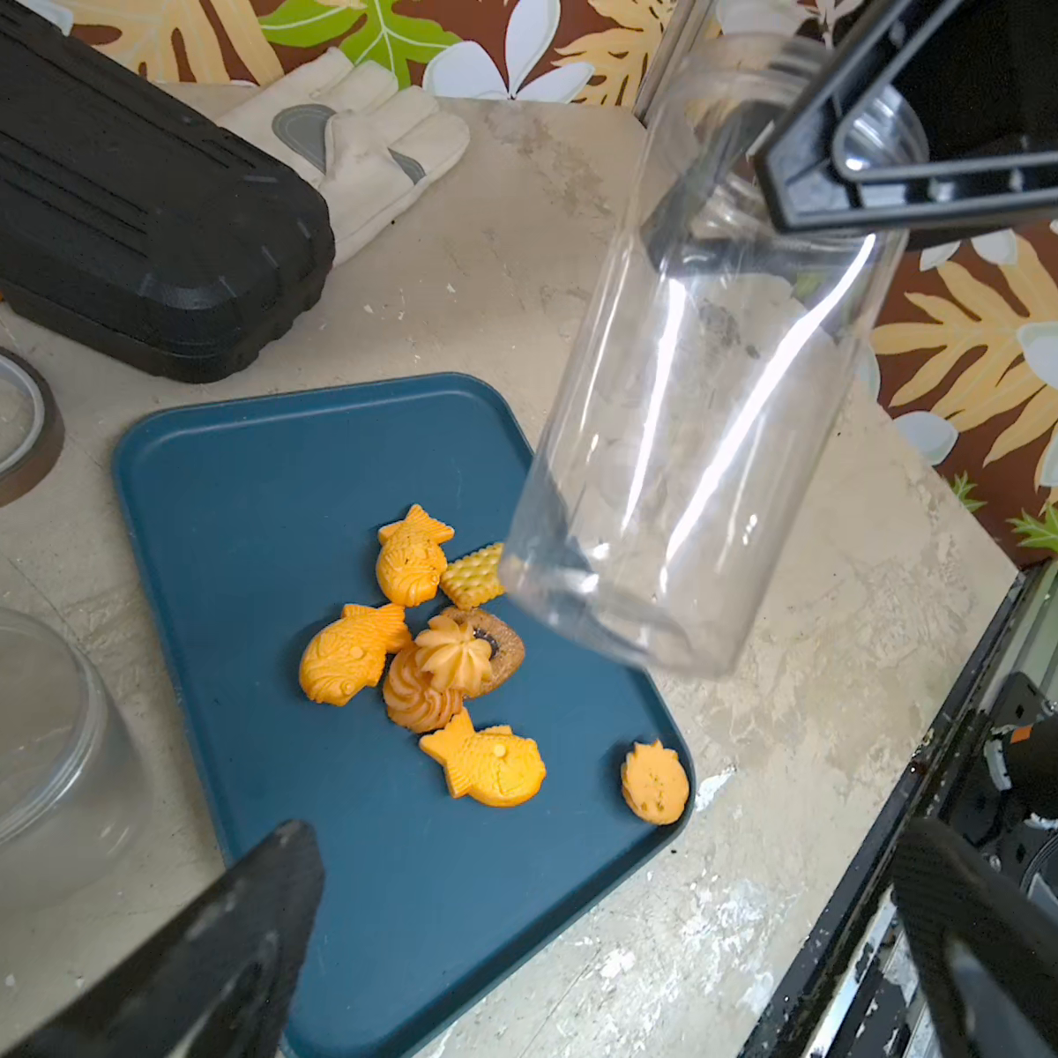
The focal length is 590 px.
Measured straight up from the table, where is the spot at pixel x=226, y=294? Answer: Its height is 6 centimetres.
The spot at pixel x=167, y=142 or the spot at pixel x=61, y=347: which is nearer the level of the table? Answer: The spot at pixel x=61, y=347 is lower.
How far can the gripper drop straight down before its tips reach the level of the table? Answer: The drop is 22 centimetres.
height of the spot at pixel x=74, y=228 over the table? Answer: It's 7 centimetres up.
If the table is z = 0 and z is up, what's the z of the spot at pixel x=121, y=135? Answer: Its height is 7 centimetres.
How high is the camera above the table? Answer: The camera is at 32 centimetres.
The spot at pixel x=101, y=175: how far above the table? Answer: It's 7 centimetres up.
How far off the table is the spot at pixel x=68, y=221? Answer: Its height is 7 centimetres.
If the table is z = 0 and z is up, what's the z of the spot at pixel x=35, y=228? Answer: It's 7 centimetres up.
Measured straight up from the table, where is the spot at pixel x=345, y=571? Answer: It's 0 centimetres up.
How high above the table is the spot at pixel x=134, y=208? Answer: Its height is 7 centimetres.
